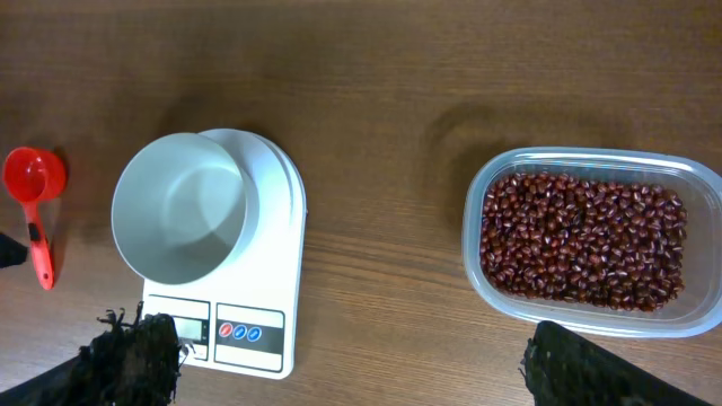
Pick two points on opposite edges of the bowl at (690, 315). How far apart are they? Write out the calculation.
Physical size: about 11.9 cm
Edges: (590, 332), (596, 149)
Size in pixels = sqrt((596 - 590)^2 + (332 - 149)^2) = 183 px
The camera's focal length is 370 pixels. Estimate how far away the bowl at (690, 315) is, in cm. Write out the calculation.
Distance = focal length * physical size / size in pixels = 370 * 11.9 / 183 = 24.1 cm
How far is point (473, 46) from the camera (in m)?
0.345
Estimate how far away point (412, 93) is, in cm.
35.0
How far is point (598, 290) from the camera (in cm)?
25.7
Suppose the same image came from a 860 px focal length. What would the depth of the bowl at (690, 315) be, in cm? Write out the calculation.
Distance = focal length * physical size / size in pixels = 860 * 11.9 / 183 = 55.9 cm
